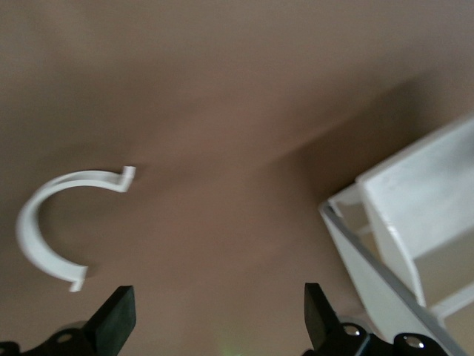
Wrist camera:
How big is the sideways gap from the hand to the white curved clip at 29,227, and which way? A rough figure will do. Reply in plain English.
Measured sideways from the fingers, the position of the white curved clip at 29,227 is 25 centimeters left.
What is the projected distance from the fingertips to the white curved clip at 29,227 along the approach direction? A rough figure will do. Reply in plain English.
The forward distance from the fingertips along the tool axis to the white curved clip at 29,227 is 19 centimeters.
